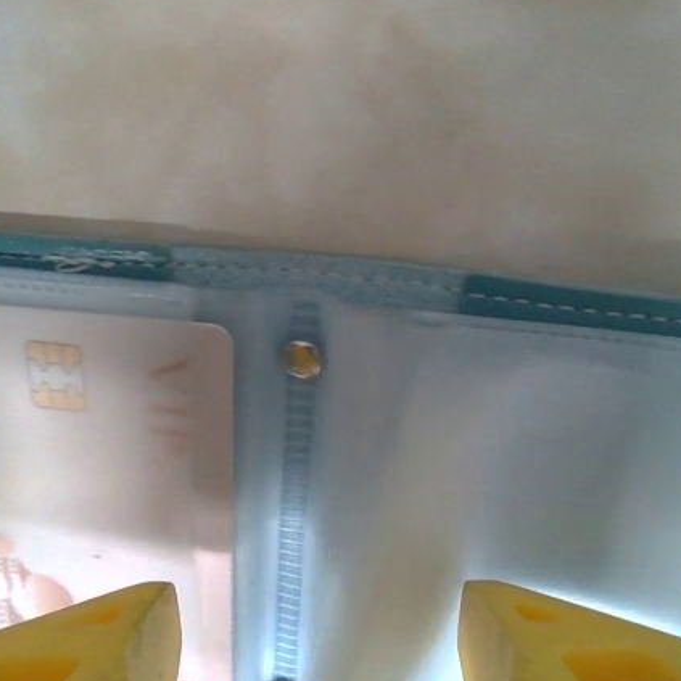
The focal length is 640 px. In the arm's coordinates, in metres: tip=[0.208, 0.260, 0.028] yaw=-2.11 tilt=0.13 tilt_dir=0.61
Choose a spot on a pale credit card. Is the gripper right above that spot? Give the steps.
Pale credit card: pixel (66, 437)
Going straight down, the gripper lands at: (331, 535)
Offset right in the picture ≈ -0.045 m
Offset up in the picture ≈ 0.017 m
Picture right, in the arm's axes = (cos(yaw), sin(yaw)) = (cos(-2.11), sin(-2.11)) = (-0.513, -0.858)
Picture up, in the arm's axes = (-sin(yaw), cos(yaw)) = (0.858, -0.513)
Move = offset right × picture right + offset up × picture up = -0.045 × (-0.513, -0.858) + 0.017 × (0.858, -0.513) = (0.038, 0.030) m
Goal = tip + move = (0.208, 0.260) + (0.038, 0.030) = (0.246, 0.290) m
Distance to move = √(0.038² + 0.030²) = 0.048 m
Lined up (within 0.02 m)? 0.048 ≥ 0.02, so no
